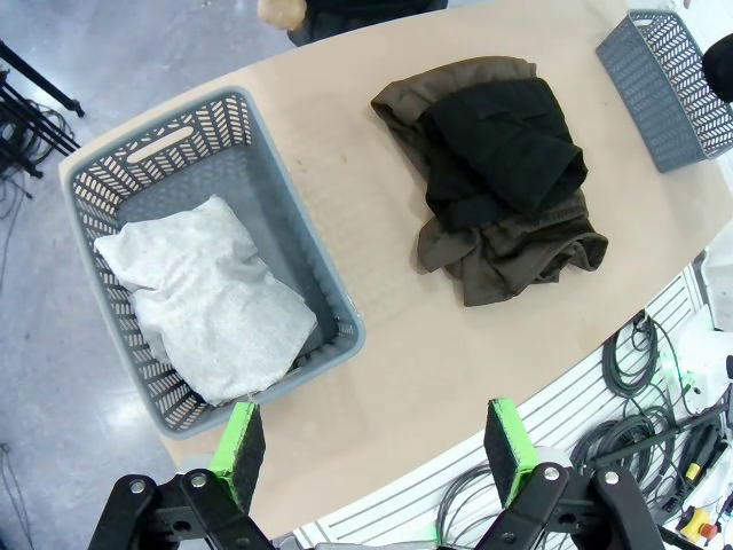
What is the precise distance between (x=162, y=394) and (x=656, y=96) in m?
0.863

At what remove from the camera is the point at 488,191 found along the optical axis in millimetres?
460

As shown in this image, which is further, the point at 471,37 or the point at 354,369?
the point at 471,37

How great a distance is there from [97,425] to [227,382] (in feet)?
4.077

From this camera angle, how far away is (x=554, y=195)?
452 mm

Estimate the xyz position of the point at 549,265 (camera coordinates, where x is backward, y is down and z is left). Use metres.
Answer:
(-0.533, -0.017, -0.254)

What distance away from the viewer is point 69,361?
1210mm

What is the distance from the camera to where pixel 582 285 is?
22.47 inches

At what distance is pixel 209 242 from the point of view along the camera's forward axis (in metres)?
0.400

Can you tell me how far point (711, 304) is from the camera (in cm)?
159.0

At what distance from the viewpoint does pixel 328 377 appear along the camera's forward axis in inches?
19.63

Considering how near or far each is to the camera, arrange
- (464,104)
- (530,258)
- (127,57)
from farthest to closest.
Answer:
1. (127,57)
2. (530,258)
3. (464,104)

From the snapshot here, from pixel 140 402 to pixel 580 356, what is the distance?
4.377 ft

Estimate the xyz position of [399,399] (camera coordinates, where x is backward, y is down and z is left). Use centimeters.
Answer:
(-51.0, 15.4, -4.4)

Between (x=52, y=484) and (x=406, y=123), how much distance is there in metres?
1.752

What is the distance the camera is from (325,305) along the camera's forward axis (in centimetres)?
50.3

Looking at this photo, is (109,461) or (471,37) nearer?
(471,37)

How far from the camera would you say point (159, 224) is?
1.356 feet

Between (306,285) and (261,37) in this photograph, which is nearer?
(306,285)

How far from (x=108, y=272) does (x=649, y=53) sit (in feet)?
2.810

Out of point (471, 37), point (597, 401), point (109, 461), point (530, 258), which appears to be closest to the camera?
point (530, 258)

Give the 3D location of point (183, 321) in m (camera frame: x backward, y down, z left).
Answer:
(-0.360, 0.041, 0.169)

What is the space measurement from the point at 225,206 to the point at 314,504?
389mm
